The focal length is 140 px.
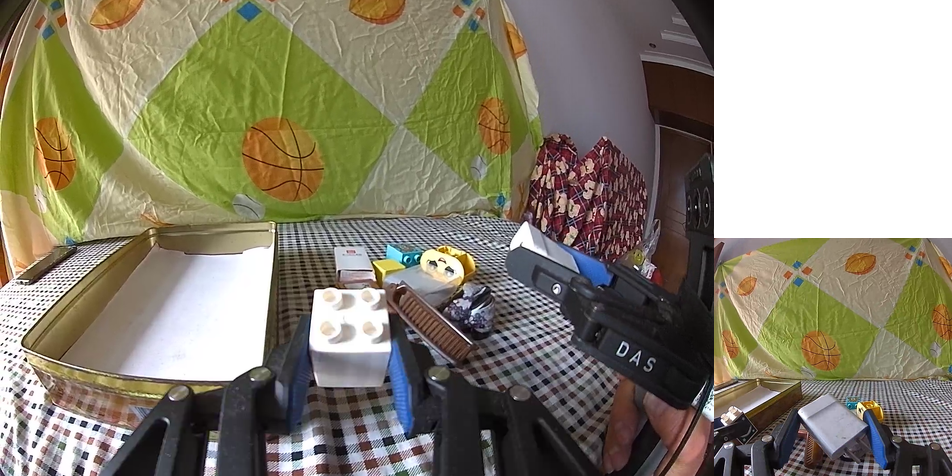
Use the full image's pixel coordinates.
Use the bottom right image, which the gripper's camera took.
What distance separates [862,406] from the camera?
0.246m

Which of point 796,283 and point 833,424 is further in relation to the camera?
point 796,283

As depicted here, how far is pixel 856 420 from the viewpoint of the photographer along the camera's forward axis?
0.312 ft

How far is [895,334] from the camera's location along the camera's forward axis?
492 mm

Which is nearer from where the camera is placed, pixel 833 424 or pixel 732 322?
pixel 833 424

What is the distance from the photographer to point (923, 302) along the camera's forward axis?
0.459 m

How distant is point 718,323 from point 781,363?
20.63 inches

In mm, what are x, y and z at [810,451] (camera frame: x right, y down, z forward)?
(-30, 127, 153)

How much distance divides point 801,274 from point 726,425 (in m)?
0.602

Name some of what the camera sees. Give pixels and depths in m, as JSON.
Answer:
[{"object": "grey-white plug adapter", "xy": [833, 426], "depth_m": 0.090}]

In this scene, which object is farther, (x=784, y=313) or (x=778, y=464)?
(x=784, y=313)

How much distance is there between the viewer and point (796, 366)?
58.0cm

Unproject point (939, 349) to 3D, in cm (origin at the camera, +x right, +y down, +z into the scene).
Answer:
(45.3, -5.0, 45.9)

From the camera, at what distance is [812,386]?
50.5cm

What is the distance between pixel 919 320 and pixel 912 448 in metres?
0.551

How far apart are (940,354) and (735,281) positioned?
3.611 feet

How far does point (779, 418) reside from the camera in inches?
10.79

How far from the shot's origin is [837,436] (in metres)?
0.084
